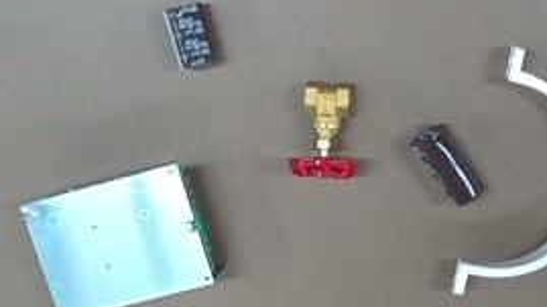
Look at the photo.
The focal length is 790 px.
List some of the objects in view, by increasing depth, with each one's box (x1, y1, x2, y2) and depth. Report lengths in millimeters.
- black capacitor: [165, 2, 218, 69]; 595 mm
- brass valve: [303, 81, 352, 157]; 599 mm
- black capacitor: [411, 124, 484, 207]; 604 mm

